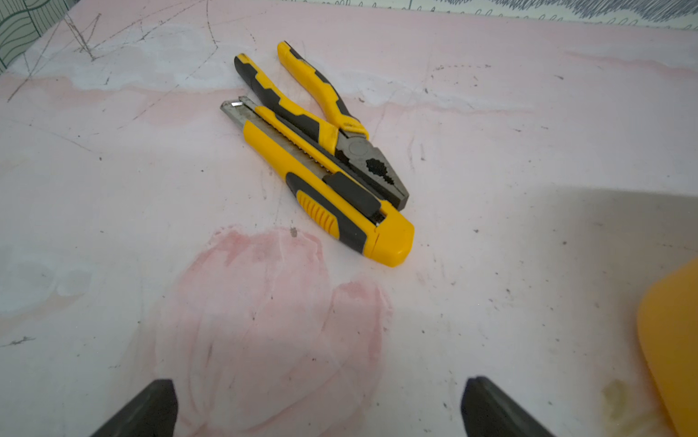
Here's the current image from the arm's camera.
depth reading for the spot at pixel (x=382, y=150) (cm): 22
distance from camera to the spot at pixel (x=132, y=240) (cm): 16
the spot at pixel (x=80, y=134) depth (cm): 20
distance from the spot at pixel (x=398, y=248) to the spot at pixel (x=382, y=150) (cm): 8
